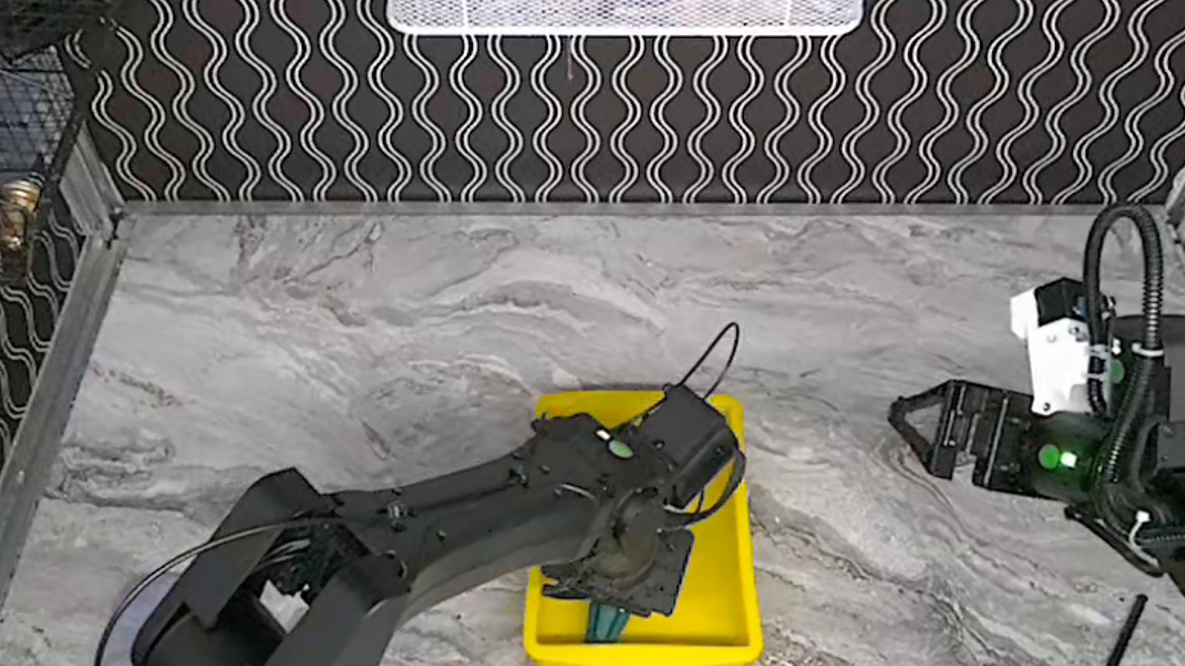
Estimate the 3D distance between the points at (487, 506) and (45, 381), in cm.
74.8
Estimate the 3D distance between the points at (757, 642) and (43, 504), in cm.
63.4
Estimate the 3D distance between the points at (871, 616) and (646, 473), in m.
0.358
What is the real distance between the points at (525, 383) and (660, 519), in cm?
39.8
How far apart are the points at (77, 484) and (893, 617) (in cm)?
72.0
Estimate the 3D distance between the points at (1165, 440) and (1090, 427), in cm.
7.7
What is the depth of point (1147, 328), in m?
0.637
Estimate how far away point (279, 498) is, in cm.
52.7
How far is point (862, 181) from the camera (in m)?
1.256
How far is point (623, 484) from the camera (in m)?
0.664
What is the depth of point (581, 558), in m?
0.663
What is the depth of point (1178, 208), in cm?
125.7
